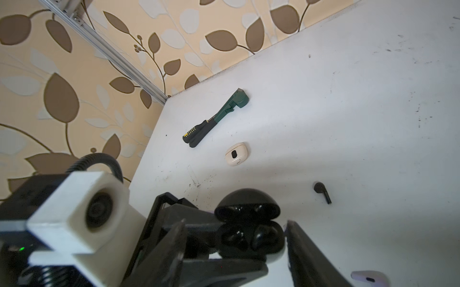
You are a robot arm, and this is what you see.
How far apart are the fingertips and the earbud (mm)?
Answer:
211 mm
How far must the end effector move forward until its tips are level with the open case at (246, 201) (mm)?
Answer:
22 mm
how much do we shift the wrist sideways to center the fingers on the open case
Give it in mm.
Answer:
Right: 9 mm
